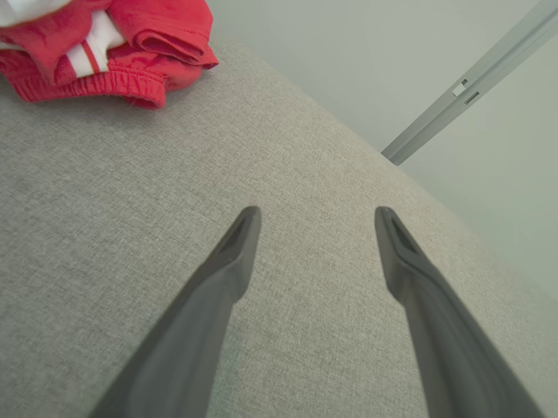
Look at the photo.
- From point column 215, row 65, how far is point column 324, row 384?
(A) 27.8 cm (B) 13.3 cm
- A
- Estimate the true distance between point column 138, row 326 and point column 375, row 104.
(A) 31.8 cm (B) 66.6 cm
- B
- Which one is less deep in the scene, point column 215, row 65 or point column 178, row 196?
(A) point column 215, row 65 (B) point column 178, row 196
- B
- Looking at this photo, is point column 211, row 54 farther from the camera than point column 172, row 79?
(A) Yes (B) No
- A
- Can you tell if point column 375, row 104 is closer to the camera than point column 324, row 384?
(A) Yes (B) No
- B
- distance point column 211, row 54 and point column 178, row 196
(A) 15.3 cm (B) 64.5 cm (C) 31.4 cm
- A
